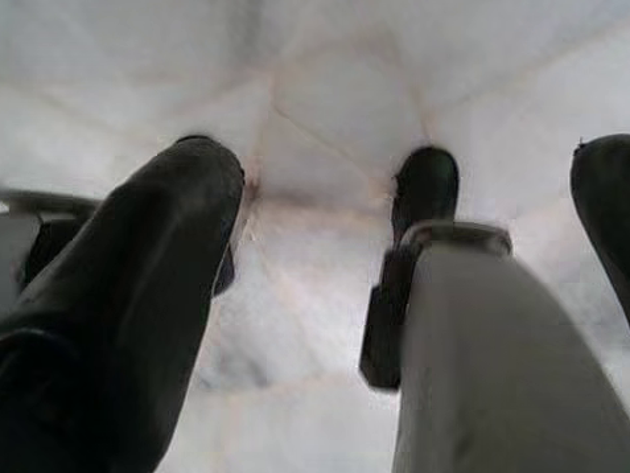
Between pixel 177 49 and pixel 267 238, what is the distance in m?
0.236

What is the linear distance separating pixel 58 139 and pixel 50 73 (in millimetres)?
76

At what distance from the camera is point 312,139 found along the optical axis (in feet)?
1.992

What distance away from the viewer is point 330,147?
23.86 inches

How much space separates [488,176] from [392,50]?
0.574 ft

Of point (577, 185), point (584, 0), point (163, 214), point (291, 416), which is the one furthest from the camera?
point (291, 416)

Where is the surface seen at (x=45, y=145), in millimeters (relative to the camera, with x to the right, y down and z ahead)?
(-322, -109, 656)

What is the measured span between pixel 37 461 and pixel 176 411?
0.019 metres

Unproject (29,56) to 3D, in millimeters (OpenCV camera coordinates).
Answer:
(-328, -208, 628)

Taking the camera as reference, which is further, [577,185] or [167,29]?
[167,29]

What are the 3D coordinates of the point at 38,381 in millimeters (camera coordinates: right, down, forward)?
(-32, 17, 66)

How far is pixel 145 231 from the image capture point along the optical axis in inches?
2.72

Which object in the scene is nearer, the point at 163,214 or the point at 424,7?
the point at 163,214

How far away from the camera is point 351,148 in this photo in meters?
0.603

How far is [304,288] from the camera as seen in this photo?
2.135 feet

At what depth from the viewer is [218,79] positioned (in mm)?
607

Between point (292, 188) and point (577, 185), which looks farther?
point (292, 188)

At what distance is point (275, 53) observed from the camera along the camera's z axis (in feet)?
1.941

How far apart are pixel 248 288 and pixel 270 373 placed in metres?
0.118

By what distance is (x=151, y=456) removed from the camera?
79 mm

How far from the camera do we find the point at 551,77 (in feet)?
1.836

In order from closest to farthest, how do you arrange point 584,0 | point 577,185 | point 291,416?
point 577,185 < point 584,0 < point 291,416

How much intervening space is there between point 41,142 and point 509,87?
547 mm
